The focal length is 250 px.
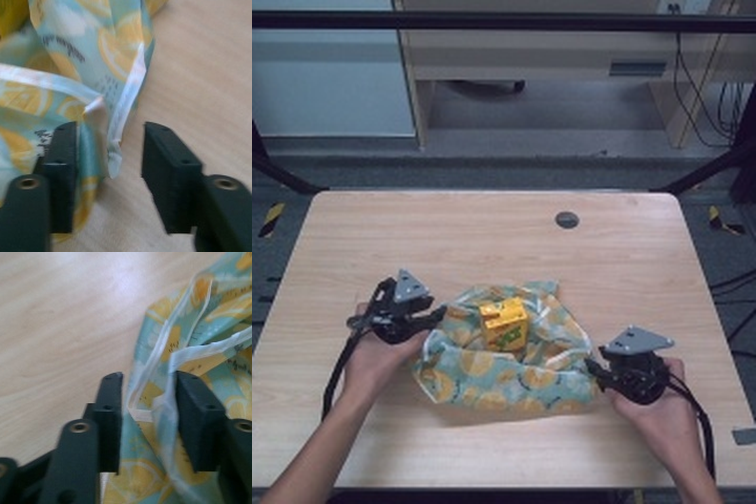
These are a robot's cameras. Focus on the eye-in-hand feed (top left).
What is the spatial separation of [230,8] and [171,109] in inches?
5.36

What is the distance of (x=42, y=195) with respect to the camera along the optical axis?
6.0 cm

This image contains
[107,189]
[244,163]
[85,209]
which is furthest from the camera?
[244,163]

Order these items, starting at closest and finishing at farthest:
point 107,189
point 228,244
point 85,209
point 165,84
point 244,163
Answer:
point 228,244 → point 85,209 → point 107,189 → point 244,163 → point 165,84

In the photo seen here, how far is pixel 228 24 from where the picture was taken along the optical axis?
22.9 cm

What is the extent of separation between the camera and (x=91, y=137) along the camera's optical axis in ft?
0.307

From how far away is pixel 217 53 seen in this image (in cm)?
20.8

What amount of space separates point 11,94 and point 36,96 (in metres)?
0.016

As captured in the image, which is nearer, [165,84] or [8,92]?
[8,92]

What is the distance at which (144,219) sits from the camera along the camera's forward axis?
0.130 meters

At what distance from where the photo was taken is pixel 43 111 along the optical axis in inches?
4.61

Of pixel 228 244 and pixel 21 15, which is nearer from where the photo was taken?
pixel 228 244

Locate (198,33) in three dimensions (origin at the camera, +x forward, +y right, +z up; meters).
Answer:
(0.217, 0.059, 0.076)

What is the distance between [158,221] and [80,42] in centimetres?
10.2

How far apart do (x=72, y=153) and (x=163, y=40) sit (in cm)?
15.5

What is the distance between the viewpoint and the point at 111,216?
0.127 metres

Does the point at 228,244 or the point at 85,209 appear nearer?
the point at 228,244

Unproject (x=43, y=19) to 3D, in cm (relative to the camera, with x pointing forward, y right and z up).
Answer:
(13.5, -4.6, 5.9)

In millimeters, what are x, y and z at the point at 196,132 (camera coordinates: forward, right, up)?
(164, 43, -4)

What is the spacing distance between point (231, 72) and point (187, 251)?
132mm

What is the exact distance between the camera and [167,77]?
0.604 feet

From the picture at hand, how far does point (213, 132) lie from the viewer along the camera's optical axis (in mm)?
167

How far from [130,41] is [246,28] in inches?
5.33
